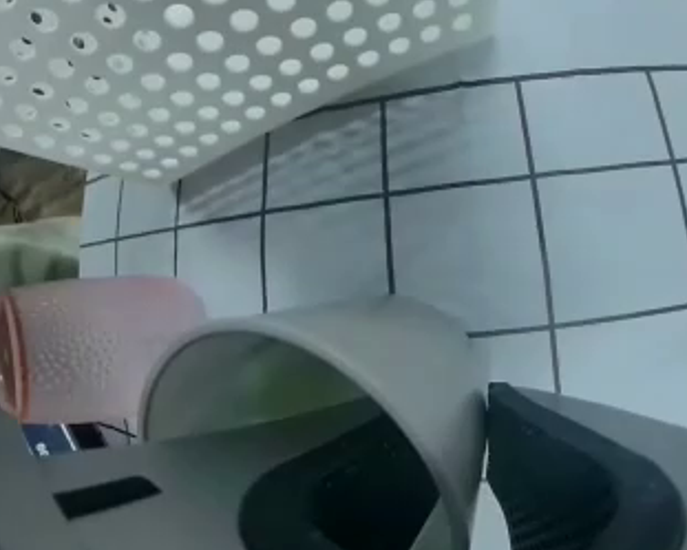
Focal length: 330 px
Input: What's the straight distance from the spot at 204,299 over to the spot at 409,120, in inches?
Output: 6 in
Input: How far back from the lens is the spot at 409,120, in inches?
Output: 6 in
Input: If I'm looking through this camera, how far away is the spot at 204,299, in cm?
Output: 20 cm
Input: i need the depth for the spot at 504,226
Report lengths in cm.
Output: 13 cm
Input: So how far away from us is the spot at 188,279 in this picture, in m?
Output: 0.21 m
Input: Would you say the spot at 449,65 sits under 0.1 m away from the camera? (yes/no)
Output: No
